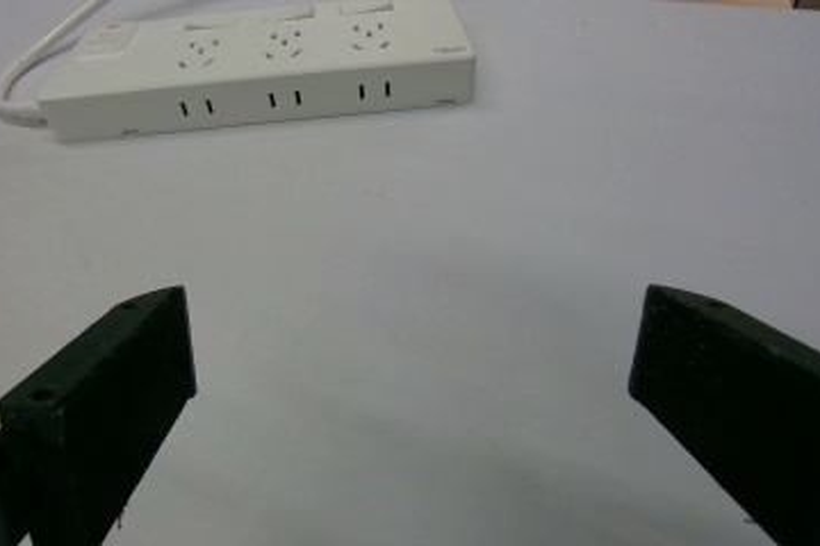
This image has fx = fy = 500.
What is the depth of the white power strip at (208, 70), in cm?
24.5
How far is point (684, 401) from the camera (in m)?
0.083
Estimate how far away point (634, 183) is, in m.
0.197
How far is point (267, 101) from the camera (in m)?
0.241
